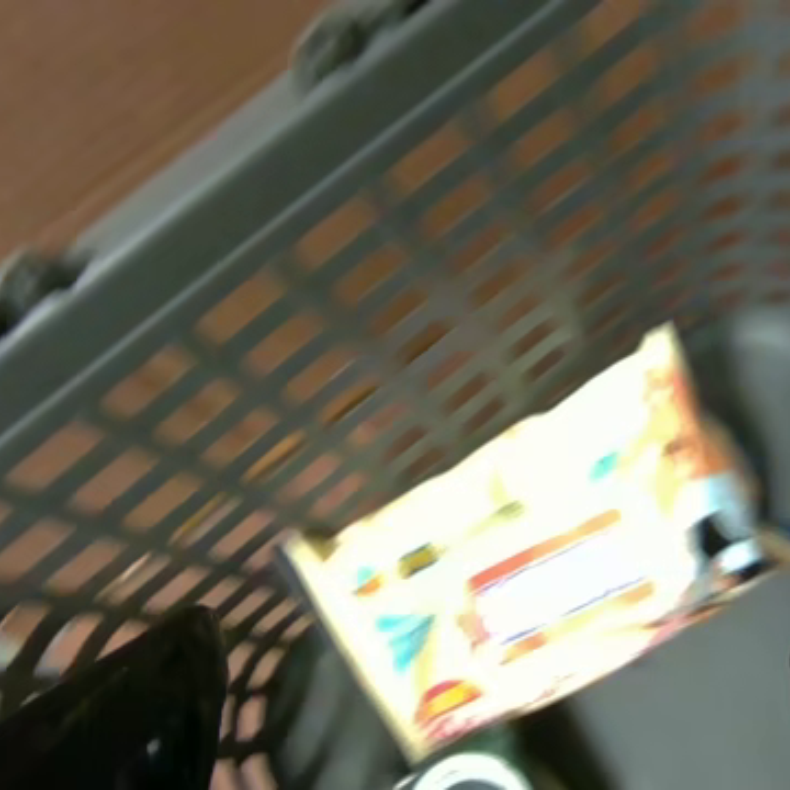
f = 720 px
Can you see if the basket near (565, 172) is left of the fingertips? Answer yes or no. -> No.
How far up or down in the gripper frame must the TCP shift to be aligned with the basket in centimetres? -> Up 3.4 cm.
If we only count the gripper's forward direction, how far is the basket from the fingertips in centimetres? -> 18.2 cm.
